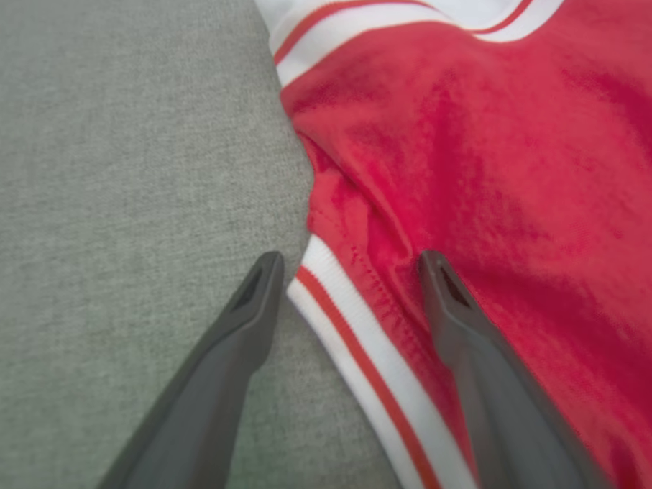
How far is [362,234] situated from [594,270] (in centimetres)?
6.2

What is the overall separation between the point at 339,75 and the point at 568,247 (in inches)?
3.15

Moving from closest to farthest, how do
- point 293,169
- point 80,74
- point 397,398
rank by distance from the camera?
1. point 397,398
2. point 293,169
3. point 80,74

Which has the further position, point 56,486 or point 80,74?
point 80,74

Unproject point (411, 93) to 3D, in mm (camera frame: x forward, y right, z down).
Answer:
(97, 24, -43)

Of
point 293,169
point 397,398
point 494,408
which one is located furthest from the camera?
point 293,169

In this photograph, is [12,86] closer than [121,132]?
No

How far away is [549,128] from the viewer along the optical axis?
0.105 metres

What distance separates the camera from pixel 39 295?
0.345 ft

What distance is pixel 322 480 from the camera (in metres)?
0.079

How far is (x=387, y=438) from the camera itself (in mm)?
80

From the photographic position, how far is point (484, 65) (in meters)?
0.102

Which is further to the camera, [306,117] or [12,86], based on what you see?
[12,86]

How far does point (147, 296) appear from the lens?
101mm

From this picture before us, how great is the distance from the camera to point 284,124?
12.0cm

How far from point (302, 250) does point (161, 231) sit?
0.139 feet

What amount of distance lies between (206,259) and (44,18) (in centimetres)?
16.1

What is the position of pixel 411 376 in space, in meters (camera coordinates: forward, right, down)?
(0.086, 0.021, 0.033)

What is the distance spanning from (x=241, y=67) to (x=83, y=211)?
0.242ft

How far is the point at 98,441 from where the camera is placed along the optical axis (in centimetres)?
8.8

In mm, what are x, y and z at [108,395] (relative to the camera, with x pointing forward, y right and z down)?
(92, -54, 38)

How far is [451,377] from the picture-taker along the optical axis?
0.278 feet

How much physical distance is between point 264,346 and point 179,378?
2.0 centimetres
